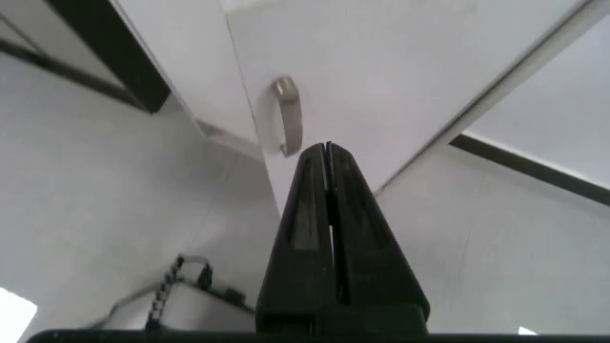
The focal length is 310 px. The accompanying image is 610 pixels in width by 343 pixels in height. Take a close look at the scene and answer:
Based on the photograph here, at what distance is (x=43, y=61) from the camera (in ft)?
3.41

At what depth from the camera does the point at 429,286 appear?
0.81 metres

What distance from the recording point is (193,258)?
2.865 ft

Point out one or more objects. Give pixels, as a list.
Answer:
- door handle [285, 116]
